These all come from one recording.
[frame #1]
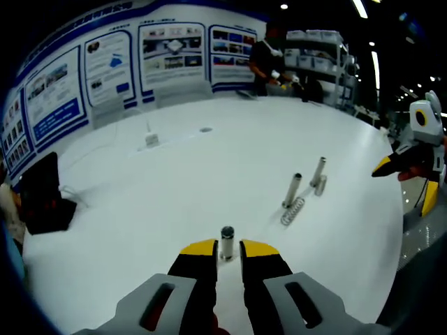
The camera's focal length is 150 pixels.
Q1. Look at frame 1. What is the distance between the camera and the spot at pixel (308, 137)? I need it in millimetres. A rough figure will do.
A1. 430 mm

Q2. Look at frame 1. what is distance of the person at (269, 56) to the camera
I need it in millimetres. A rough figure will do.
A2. 1096 mm

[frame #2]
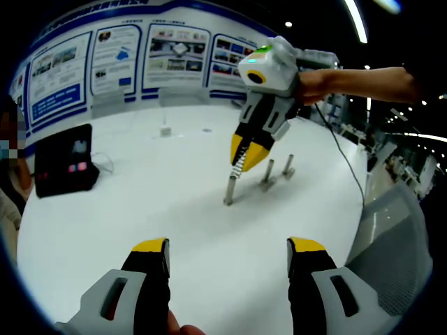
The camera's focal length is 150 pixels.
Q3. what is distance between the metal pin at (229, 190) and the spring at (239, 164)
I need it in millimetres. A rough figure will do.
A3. 44 mm

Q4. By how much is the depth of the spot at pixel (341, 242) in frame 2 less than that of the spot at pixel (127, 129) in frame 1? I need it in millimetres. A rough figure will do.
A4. 336 mm

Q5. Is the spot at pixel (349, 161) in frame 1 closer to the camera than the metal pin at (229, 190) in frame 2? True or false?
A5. false

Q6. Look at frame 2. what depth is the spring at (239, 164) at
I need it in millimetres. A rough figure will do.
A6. 229 mm

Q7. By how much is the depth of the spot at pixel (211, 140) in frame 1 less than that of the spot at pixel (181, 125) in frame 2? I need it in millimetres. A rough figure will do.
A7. 200 mm

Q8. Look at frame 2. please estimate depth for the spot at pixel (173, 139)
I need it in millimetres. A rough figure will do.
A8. 464 mm

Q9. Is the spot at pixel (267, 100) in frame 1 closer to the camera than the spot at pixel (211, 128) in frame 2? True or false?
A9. false

